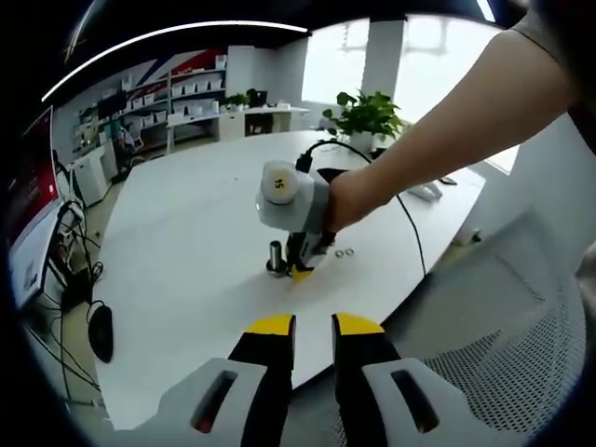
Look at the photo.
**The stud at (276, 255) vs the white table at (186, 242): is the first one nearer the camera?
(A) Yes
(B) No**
(A)

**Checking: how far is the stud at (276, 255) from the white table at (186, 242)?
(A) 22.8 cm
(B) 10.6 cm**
(A)

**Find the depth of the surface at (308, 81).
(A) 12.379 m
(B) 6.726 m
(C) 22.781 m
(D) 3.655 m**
(D)

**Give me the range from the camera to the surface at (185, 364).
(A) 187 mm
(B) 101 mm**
(A)

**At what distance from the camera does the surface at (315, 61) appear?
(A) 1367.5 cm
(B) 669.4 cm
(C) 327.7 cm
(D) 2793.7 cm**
(C)

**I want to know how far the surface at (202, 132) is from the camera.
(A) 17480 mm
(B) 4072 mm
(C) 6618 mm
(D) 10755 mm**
(B)

